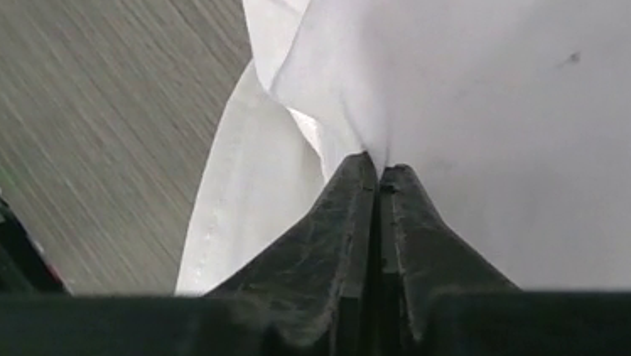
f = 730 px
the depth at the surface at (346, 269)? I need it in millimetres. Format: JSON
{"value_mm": 92}
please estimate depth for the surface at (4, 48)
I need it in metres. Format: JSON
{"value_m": 0.311}
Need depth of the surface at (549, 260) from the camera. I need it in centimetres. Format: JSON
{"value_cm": 19.5}
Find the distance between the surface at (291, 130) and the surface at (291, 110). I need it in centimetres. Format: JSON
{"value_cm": 0.9}
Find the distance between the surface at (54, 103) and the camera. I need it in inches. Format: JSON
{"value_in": 12.0}
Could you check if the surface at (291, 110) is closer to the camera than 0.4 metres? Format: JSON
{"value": true}
